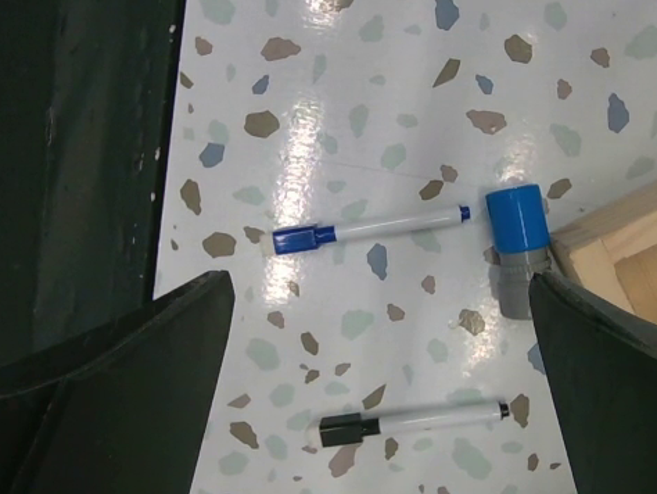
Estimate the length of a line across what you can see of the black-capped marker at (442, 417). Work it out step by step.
Physical size ≈ 10.5 cm
Edge pixels: (319, 432), (509, 410)
Apparent size = √((509 − 319)² + (432 − 410)²) = 191 px
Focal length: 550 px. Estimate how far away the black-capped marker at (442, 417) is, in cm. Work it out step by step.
Distance = focal length × physical size ÷ apparent size = 550 × 10.5 ÷ 191 = 30.2 cm
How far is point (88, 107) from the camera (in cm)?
29.4
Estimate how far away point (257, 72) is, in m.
0.291
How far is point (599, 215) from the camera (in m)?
0.273
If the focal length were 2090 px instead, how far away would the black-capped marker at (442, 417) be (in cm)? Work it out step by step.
Distance = focal length × physical size ÷ apparent size = 2090 × 10.5 ÷ 191 = 114.9 cm
